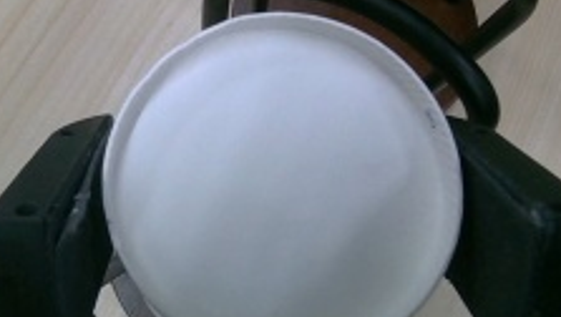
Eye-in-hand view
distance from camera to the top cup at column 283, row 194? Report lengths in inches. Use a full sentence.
The distance between the lens and the top cup at column 283, row 194 is 3 inches.

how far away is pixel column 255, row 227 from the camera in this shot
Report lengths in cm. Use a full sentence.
Measured from the camera, pixel column 255, row 227 is 8 centimeters away.

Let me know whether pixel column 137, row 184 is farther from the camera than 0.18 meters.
nope

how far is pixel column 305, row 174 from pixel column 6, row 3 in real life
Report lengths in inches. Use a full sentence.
Between pixel column 6, row 3 and pixel column 305, row 174, the distance is 8 inches.

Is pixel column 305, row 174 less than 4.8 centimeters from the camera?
nope

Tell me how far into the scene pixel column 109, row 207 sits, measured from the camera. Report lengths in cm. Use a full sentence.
Pixel column 109, row 207 is at a depth of 8 centimeters.

